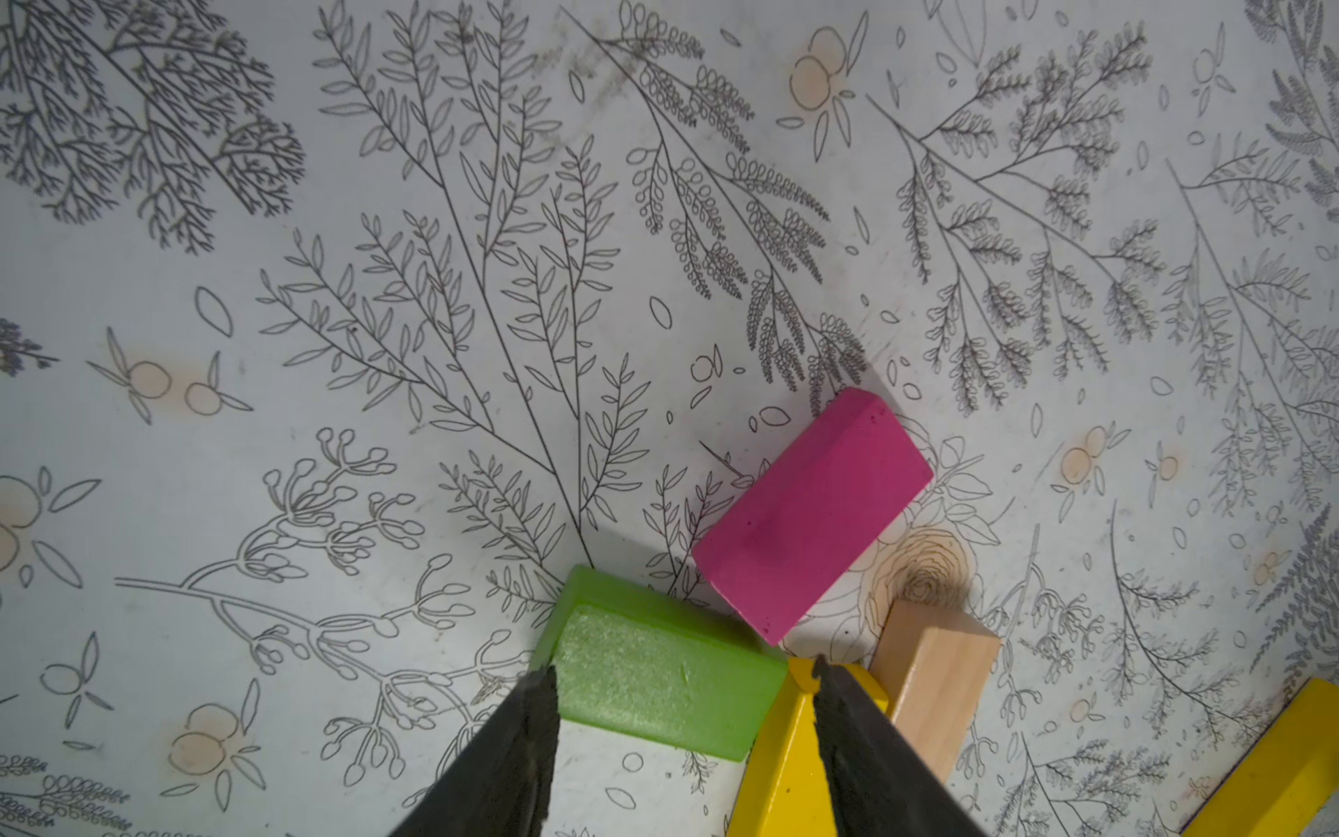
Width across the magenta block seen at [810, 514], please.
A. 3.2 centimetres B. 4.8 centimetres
A
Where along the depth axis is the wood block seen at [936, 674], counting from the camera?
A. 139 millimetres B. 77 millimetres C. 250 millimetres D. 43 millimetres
A
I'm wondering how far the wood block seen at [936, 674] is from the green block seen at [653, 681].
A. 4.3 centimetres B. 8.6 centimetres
B
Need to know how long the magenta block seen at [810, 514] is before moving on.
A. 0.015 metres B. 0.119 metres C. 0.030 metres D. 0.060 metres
D
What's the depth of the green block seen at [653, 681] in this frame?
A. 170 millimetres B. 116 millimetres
B
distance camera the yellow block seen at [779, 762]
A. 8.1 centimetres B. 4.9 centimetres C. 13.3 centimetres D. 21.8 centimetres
C
